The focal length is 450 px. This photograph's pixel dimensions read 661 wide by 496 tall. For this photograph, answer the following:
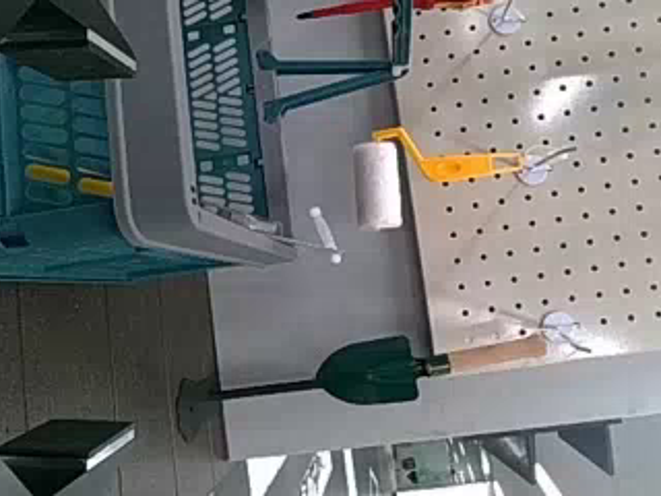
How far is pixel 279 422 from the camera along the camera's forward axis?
1.805 ft

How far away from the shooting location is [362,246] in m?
0.53

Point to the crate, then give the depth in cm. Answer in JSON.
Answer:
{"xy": [32, 135], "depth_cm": 20.3}

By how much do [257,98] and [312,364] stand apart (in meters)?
0.31

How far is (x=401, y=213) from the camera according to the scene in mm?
525

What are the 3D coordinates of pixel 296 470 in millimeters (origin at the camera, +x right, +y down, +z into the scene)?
(-47, 314, 628)

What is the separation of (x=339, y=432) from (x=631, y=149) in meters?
0.47

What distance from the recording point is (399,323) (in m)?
0.52

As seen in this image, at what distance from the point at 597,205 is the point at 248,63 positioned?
0.39 metres

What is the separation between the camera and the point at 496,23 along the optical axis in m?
0.50

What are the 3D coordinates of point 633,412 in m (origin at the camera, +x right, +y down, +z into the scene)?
(0.343, 0.187, 0.481)

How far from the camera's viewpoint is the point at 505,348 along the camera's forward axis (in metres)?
0.40

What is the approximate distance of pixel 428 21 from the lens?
51.1cm

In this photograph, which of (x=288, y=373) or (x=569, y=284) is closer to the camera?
(x=569, y=284)

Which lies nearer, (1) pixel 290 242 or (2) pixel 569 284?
(1) pixel 290 242

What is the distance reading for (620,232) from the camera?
0.46m

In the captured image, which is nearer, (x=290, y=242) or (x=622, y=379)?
(x=290, y=242)

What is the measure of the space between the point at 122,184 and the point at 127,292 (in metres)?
0.26
